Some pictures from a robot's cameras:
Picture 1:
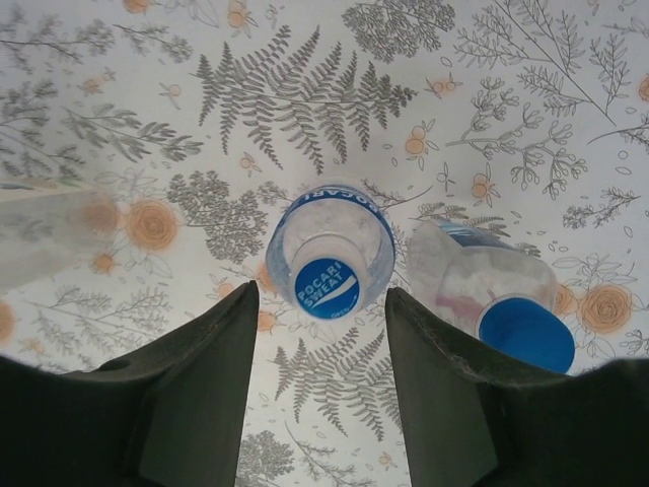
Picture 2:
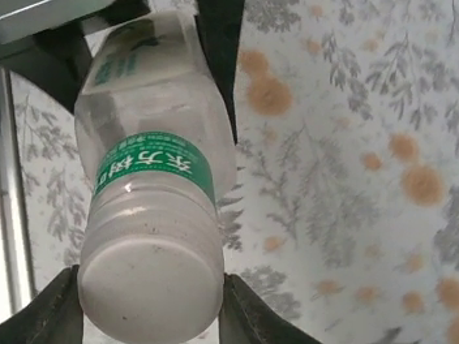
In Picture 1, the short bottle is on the right.
